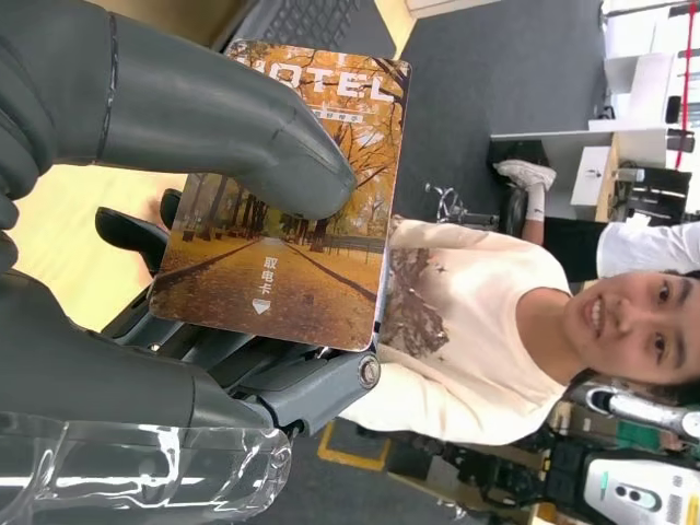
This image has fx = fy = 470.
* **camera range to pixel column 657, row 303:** 0.67 m.
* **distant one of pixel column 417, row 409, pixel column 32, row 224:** Pixel column 417, row 409.
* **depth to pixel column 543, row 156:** 2.73 m.
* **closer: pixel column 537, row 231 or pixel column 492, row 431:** Pixel column 492, row 431.
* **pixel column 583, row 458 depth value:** 1.63 m.
